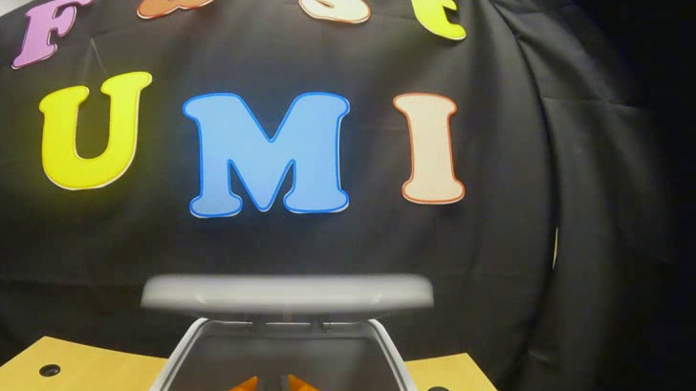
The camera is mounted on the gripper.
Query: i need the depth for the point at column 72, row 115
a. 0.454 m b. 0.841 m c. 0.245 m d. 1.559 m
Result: a
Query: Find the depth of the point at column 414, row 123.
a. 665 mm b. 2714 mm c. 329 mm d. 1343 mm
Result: a
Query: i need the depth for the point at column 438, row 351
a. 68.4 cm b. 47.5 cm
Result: a
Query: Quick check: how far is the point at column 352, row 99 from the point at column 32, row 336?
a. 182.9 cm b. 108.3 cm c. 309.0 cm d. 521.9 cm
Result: b
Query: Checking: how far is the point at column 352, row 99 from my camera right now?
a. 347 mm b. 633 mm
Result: b
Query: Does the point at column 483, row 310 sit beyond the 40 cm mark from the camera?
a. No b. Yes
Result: b
